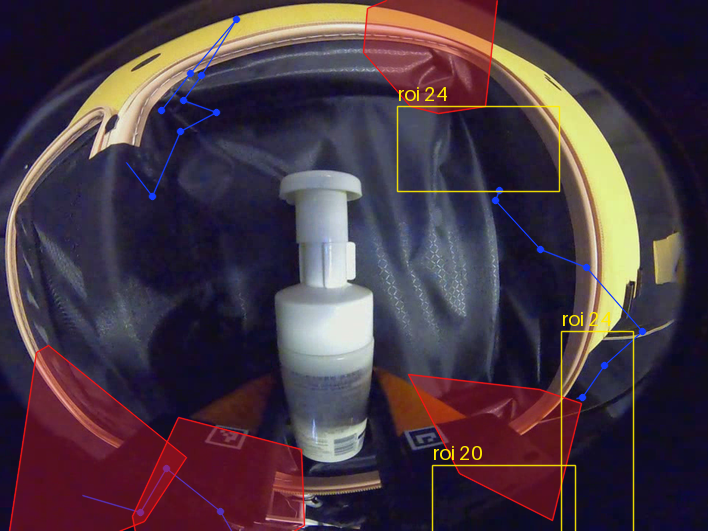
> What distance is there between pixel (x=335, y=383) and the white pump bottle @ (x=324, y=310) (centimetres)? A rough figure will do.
4 cm.
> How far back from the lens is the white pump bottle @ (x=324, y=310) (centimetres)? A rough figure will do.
8 cm.
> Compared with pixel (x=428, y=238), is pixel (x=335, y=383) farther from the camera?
No.
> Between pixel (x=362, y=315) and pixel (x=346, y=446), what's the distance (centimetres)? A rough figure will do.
9 cm.
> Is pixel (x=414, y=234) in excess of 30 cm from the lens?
No.
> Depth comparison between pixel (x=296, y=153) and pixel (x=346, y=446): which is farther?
Pixel (x=296, y=153).
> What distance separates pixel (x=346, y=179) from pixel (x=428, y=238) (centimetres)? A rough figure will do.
8 cm.
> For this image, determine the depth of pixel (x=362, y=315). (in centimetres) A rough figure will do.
9 cm.
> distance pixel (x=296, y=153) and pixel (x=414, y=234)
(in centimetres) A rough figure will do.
9 cm.
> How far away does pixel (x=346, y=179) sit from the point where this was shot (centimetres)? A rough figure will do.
9 cm.
